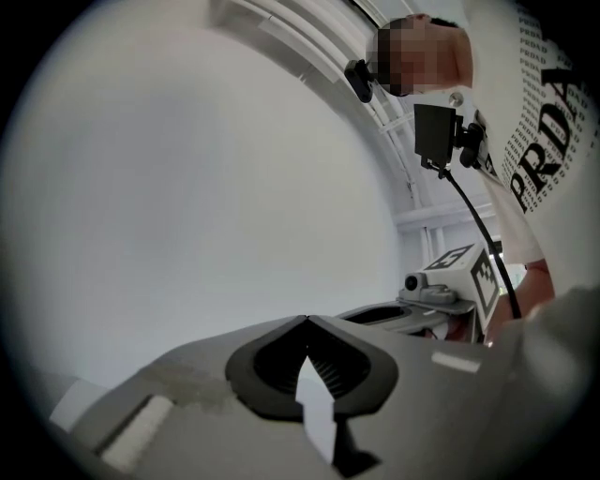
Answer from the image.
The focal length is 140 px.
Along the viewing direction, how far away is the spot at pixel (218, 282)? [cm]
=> Around 35.9 centimetres.
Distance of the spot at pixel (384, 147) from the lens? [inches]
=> 69.5 inches from the camera.
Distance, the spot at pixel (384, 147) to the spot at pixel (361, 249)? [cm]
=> Roughly 193.8 centimetres.
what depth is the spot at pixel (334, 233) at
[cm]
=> Approximately 71.7 centimetres.
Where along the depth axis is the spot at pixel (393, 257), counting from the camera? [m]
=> 1.325 metres, roughly.
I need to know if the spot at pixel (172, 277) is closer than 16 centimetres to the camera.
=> nope
